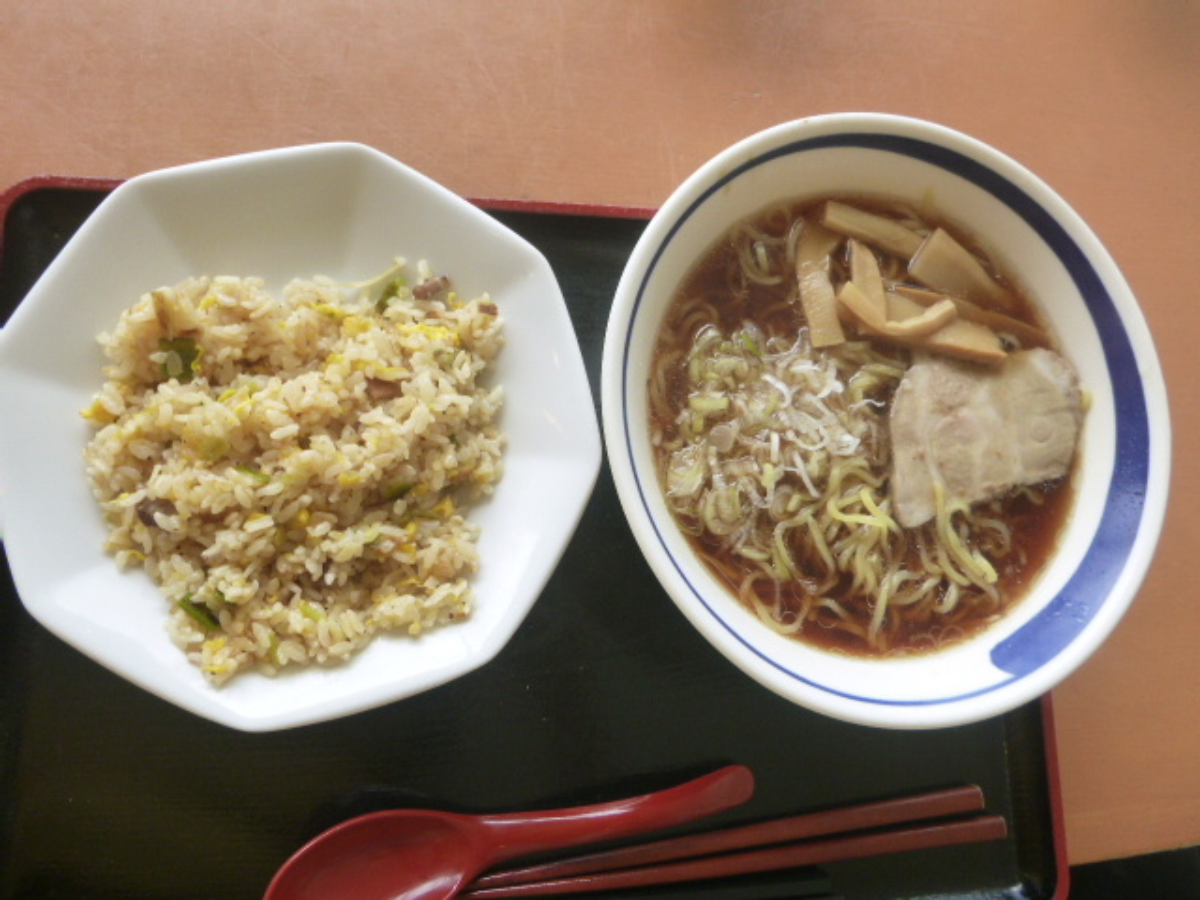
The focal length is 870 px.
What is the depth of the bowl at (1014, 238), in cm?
32.5
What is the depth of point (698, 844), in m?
0.325
